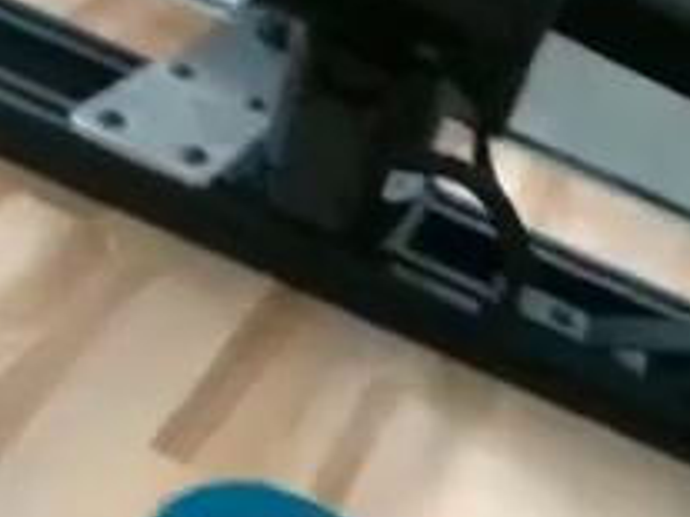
(1) Ranking point 351,445 and point 81,61 by distance from the camera, which comes out farther?
Solution: Point 81,61
(2) Ranking point 345,11 and point 421,191 by distance from the camera, which comes out farther?
Solution: Point 421,191
(3) If I'm looking through this camera, how far away is point 185,355, in cm?
Solution: Approximately 33.5 cm
